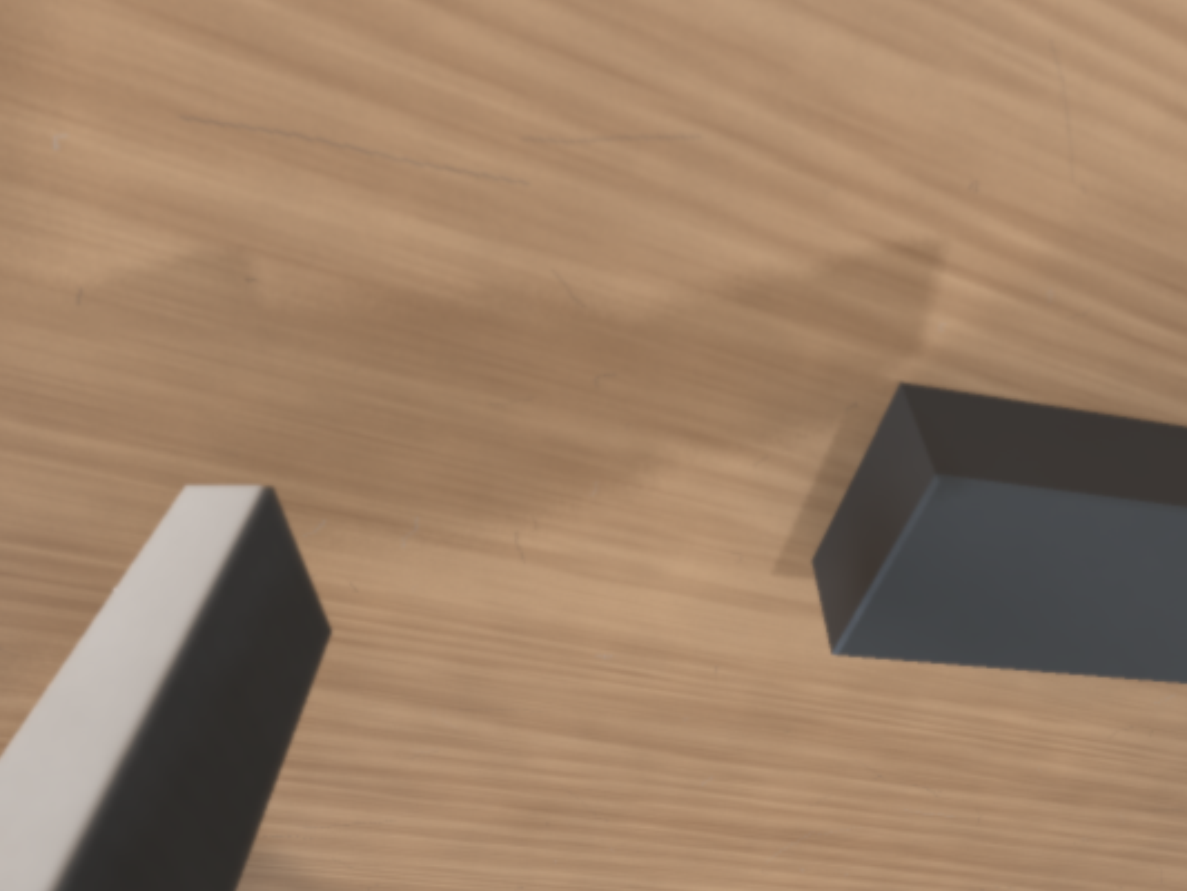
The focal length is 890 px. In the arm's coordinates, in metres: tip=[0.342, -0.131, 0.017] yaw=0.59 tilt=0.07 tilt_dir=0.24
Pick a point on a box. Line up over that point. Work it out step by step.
Box: at (1058, 537)
Spot straight below the gripper: (727, 245)
Error right in the image: about 0.054 m
Error up in the image: about -0.043 m
Image right, in the arm's axes = (cos(yaw), sin(yaw)) = (cos(0.59), sin(0.59)) = (0.831, 0.556)
Image up, in the arm's axes = (-sin(yaw), cos(yaw)) = (-0.556, 0.831)
Move = error right * image right + error up * image up = 0.054 * (0.831, 0.556) + (-0.043) * (-0.556, 0.831) = (0.069, -0.006) m
Goal = tip + move = (0.342, -0.131) + (0.069, -0.006) = (0.411, -0.137) m
Distance to move = sqrt(0.069^2 + (-0.006)^2) = 0.069 m
Lined up before the move (within 0.02 m)? 0.069 >= 0.02, so no
